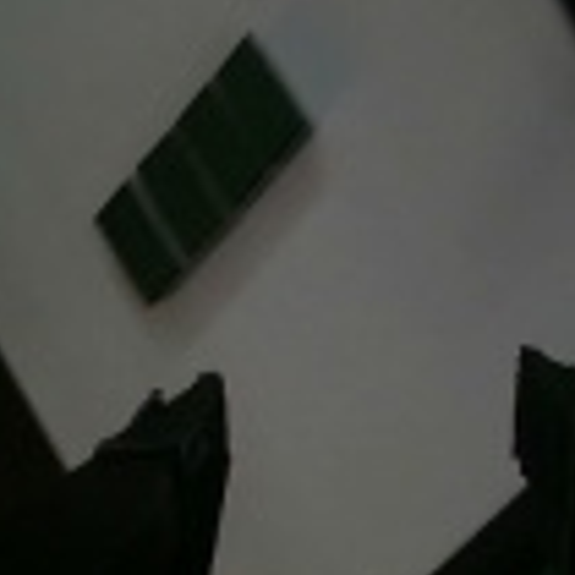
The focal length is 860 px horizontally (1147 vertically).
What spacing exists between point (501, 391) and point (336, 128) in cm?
11.8

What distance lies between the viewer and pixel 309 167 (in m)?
0.399

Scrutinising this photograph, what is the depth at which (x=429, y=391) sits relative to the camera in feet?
1.291

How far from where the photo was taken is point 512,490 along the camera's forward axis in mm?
389

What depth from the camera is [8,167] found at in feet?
1.353

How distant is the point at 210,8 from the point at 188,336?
0.116m

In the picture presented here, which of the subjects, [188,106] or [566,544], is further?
[188,106]

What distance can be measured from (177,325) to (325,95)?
106mm

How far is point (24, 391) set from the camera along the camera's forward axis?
411mm

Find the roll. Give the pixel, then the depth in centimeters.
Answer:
[199,167], 37.4 centimeters

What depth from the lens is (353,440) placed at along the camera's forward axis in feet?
1.301

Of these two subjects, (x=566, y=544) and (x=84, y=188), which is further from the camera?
(x=84, y=188)

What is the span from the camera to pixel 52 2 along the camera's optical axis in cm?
41.1

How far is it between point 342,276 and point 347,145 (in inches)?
1.80

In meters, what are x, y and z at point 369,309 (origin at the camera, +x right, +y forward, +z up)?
(0.038, 0.396, -0.008)

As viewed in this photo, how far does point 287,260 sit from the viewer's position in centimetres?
40.0

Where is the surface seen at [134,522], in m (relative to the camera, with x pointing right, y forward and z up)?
(-0.017, 0.096, -0.020)
